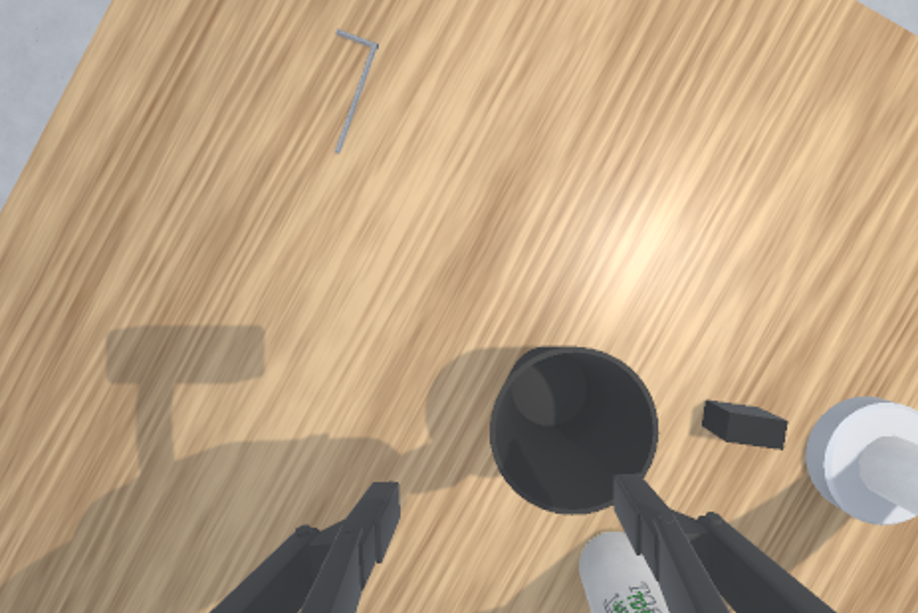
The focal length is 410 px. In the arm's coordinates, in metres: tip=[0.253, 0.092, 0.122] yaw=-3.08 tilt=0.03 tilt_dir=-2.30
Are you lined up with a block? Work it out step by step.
Block: at (744, 425)
Spot straight below the gripper: (501, 435)
Offset right in the image ≈ 0.166 m
Offset up in the image ≈ -0.016 m (as if seen from straight overhead; perspective puts the point's pixel above the landing spot)
Image right, in the arm's axes = (cos(yaw), sin(yaw)) = (cos(-3.08), sin(-3.08)) = (-0.998, -0.062)
Image up, in the arm's axes = (-sin(yaw), cos(yaw)) = (0.062, -0.998)
Move = offset right · image right + offset up · image up = 0.166 · (-0.998, -0.062) + (-0.016) · (0.062, -0.998) = (-0.167, 0.006) m
New position = tip + move = (0.253, 0.092) + (-0.167, 0.006) = (0.086, 0.098) m
Distance to move = √((-0.167)² + 0.006²) = 0.167 m
Lined up (within 0.02 m)? 0.167 ≥ 0.02, so no
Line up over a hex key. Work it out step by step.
Hex key: at (361, 82)
Spot straight below the gripper: (501, 435)
Offset right in the image ≈ -0.092 m
Offset up in the image ≈ 0.238 m
Image right, in the arm's axes = (cos(yaw), sin(yaw)) = (cos(-3.08), sin(-3.08)) = (-0.998, -0.062)
Image up, in the arm's axes = (-sin(yaw), cos(yaw)) = (0.062, -0.998)
Move = offset right · image right + offset up · image up = -0.092 · (-0.998, -0.062) + 0.238 · (0.062, -0.998) = (0.107, -0.232) m
New position = tip + move = (0.253, 0.092) + (0.107, -0.232) = (0.360, -0.140) m
Distance to move = √(0.107² + (-0.232)²) = 0.255 m
Lined up before the move (within 0.02 m)? 0.255 ≥ 0.02, so no
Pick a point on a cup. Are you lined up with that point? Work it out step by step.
Cup: at (572, 427)
Spot straight below the gripper: (501, 435)
Offset right in the image ≈ 0.051 m
Offset up in the image ≈ -0.018 m
Image right, in the arm's axes = (cos(yaw), sin(yaw)) = (cos(-3.08), sin(-3.08)) = (-0.998, -0.062)
Image up, in the arm's axes = (-sin(yaw), cos(yaw)) = (0.062, -0.998)
Move = offset right · image right + offset up · image up = 0.051 · (-0.998, -0.062) + (-0.018) · (0.062, -0.998) = (-0.052, 0.015) m
New position = tip + move = (0.253, 0.092) + (-0.052, 0.015) = (0.201, 0.107) m
Distance to move = √((-0.052)² + 0.015²) = 0.054 m
Lined up (within 0.02 m)? 0.054 ≥ 0.02, so no
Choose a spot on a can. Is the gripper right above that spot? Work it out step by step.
Can: at (623, 592)
Spot straight below the gripper: (501, 435)
Offset right in the image ≈ 0.071 m
Offset up in the image ≈ -0.105 m
Image right, in the arm's axes = (cos(yaw), sin(yaw)) = (cos(-3.08), sin(-3.08)) = (-0.998, -0.062)
Image up, in the arm's axes = (-sin(yaw), cos(yaw)) = (0.062, -0.998)
Move = offset right · image right + offset up · image up = 0.071 · (-0.998, -0.062) + (-0.105) · (0.062, -0.998) = (-0.077, 0.100) m
New position = tip + move = (0.253, 0.092) + (-0.077, 0.100) = (0.176, 0.192) m
Distance to move = √((-0.077)² + 0.100²) = 0.126 m
Lined up (within 0.02 m)? 0.126 ≥ 0.02, so no
